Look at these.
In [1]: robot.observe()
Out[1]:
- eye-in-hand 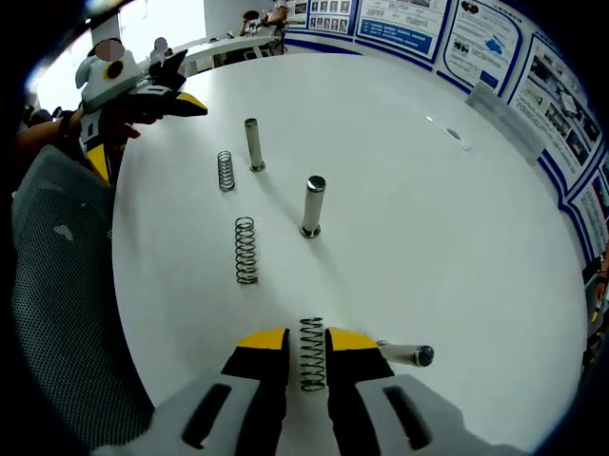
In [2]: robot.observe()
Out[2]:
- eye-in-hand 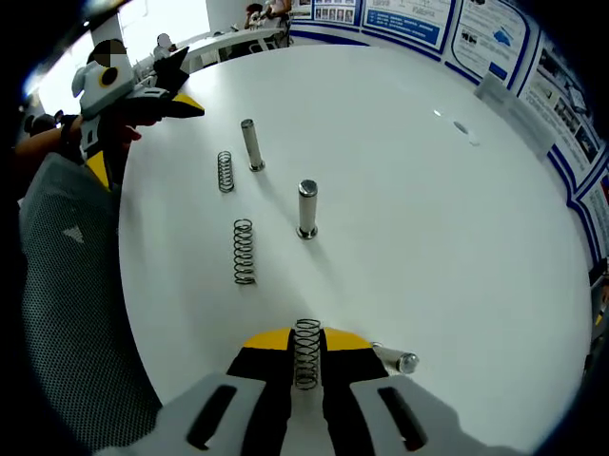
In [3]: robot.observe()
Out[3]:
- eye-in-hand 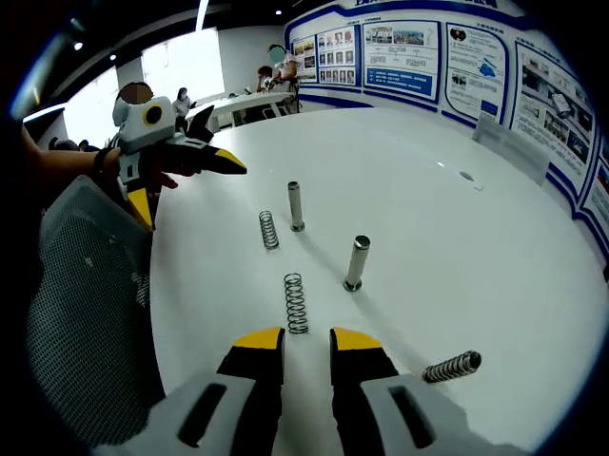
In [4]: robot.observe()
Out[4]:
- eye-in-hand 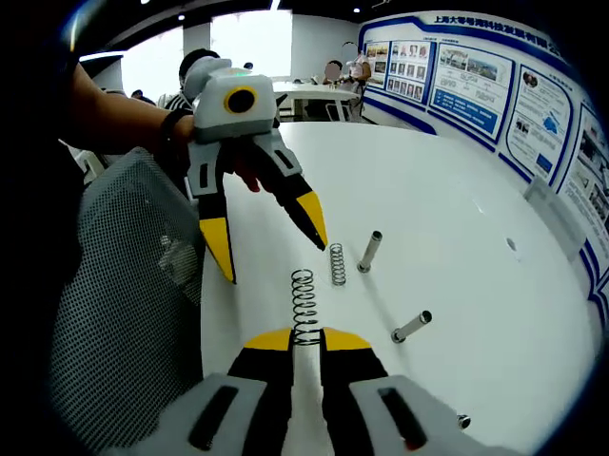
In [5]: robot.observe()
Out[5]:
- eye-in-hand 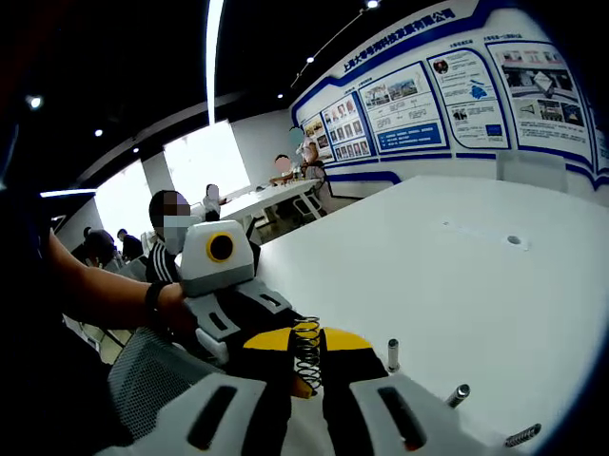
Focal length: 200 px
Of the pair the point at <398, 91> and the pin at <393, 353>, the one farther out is the point at <398, 91>.
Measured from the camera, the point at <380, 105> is 84.1 inches away.
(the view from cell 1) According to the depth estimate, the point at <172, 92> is 6.0 inches from the camera.
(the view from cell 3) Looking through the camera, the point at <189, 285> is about 7.0 inches away.
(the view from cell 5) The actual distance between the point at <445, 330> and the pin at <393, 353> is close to 4.0 inches.
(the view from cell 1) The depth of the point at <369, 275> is 5.9 inches.
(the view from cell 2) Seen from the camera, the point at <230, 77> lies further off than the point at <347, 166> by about 5.8 inches.
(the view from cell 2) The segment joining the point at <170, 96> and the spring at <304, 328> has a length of 11.1 inches.
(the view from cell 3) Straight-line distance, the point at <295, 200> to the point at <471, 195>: 13.1 inches.
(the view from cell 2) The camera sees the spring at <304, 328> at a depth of 5.3 inches.
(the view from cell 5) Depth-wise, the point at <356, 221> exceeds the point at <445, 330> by 18.5 inches.
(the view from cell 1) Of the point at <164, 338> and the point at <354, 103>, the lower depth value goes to the point at <164, 338>.
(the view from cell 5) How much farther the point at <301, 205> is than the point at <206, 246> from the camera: 87.0 inches.
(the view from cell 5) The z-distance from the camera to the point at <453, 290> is 10.3 inches.
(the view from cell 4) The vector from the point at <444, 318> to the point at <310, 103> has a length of 101.1 inches.
